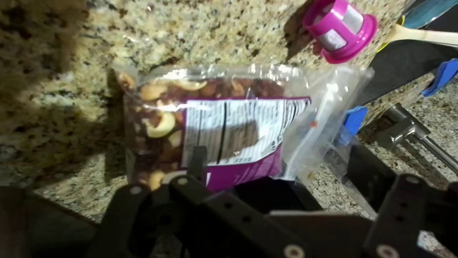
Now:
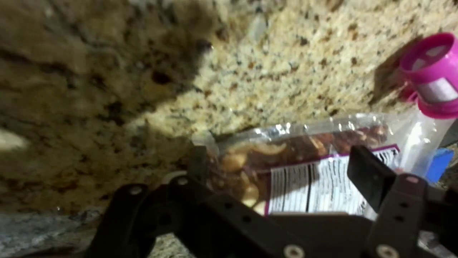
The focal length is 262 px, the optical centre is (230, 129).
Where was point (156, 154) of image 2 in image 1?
[74, 80]
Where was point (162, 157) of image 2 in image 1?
[82, 85]
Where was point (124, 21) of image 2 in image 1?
out of view
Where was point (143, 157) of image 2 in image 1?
[59, 83]
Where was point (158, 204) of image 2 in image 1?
on the gripper
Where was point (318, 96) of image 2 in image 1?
[238, 33]
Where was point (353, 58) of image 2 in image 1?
out of view
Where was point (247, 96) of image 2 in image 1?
[166, 22]
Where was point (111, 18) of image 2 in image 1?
out of view
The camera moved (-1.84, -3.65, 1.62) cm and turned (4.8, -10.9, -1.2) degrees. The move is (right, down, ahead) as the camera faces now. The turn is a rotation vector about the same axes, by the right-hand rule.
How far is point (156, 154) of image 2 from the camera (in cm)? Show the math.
Match in image 1: (74, 80)
Lens distortion: small
Without the rotation = (74, 80) rotated by (-4.8, 10.9, 1.2) degrees = (137, 103)
Parallax in y = 103 - 154 = -51 px
Pixels from centre = 103 - 129 = -26 px
Depth = (focal length × move down - pixels from centre × move ahead) / parallax = (262 × (-3.65) - (-26) × 1.62) / (-51) = (-956.3 - (-42.12)) / (-51) = -914.18 / (-51) = 17.9 cm
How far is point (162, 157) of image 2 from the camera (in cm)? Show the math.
Match in image 1: (82, 85)
Lens distortion: small
Without the rotation = (82, 85) rotated by (-4.8, 10.9, 1.2) degrees = (144, 108)
Parallax in y = 108 - 157 = -49 px
Pixels from centre = 108 - 129 = -21 px
Depth = (focal length × move down - pixels from centre × move ahead) / parallax = (262 × (-3.65) - (-21) × 1.62) / (-49) = (-956.3 - (-34.02)) / (-49) = -922.28 / (-49) = 18.8 cm
